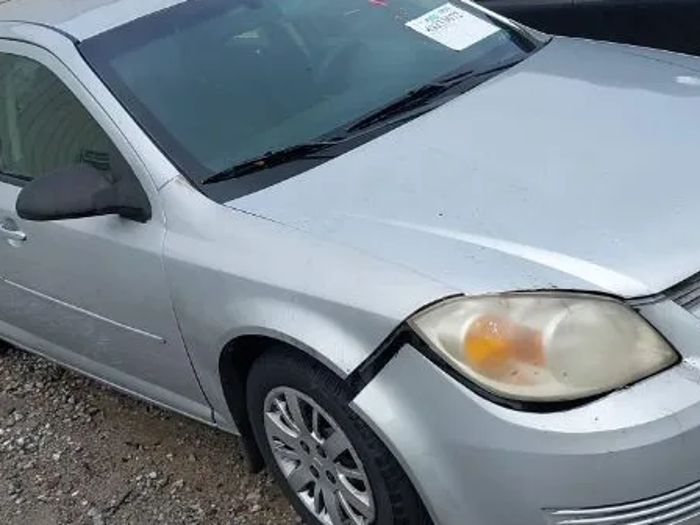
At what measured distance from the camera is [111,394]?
4.34m

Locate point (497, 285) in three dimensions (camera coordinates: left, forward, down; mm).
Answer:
(-333, 2476, 51)

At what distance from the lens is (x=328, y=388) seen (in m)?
2.72

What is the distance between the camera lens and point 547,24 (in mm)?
5144

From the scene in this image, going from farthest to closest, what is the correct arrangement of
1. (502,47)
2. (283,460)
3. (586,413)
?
(502,47), (283,460), (586,413)

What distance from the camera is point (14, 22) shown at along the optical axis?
3.82 metres

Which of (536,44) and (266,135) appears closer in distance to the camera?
(266,135)

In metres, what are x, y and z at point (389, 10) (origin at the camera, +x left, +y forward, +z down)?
(-0.14, 3.79, -0.87)

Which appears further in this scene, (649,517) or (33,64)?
(33,64)

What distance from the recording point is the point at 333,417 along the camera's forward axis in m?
2.76

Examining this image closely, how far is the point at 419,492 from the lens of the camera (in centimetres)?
267

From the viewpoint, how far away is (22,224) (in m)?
3.64

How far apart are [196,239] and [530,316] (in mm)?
990

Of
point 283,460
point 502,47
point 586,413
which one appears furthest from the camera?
point 502,47

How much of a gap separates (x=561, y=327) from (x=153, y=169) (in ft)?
4.23

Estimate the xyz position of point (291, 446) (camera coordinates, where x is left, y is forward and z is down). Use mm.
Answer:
(160, 3014, 501)

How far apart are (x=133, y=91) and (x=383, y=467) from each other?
1399mm

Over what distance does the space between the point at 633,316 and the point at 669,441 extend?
280mm

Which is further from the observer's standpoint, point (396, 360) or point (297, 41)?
point (297, 41)

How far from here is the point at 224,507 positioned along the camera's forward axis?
347 cm

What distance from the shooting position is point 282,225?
283cm

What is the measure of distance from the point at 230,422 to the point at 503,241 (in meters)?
1.09

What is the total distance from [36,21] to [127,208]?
102 centimetres
